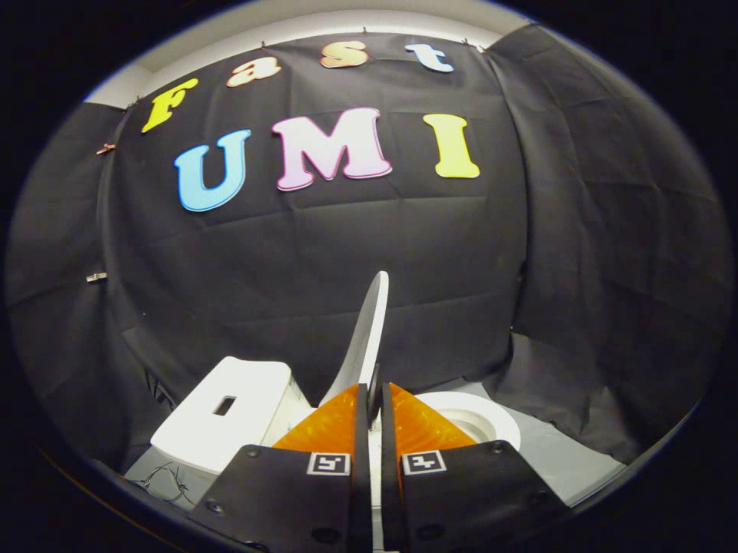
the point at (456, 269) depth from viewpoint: 834 mm.
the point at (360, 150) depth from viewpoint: 716 mm.
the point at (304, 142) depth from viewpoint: 690 mm.
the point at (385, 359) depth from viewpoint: 880 mm.
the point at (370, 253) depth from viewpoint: 781 mm.
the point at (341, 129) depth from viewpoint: 697 mm.
